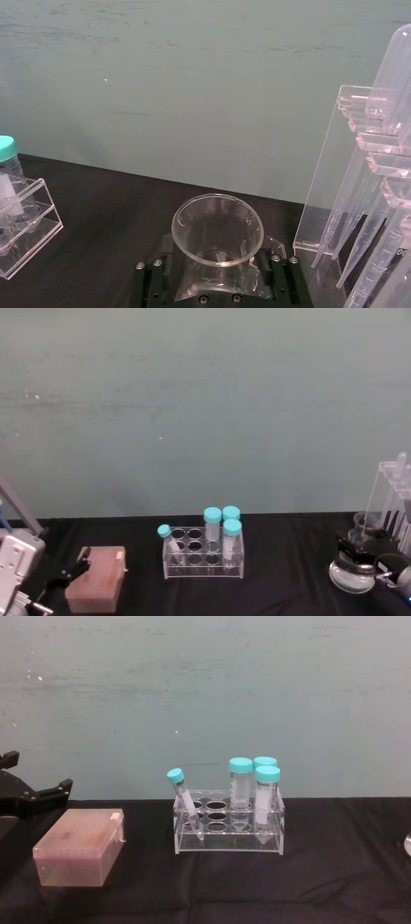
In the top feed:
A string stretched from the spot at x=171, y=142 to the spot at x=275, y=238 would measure 46 cm.
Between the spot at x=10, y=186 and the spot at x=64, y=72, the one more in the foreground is the spot at x=10, y=186.
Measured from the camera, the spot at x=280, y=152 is 63 cm away.
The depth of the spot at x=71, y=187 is 37 cm.
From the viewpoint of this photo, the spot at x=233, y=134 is 64 cm away.
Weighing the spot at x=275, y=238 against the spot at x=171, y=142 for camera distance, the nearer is the spot at x=275, y=238.
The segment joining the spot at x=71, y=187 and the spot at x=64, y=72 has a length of 43 cm.
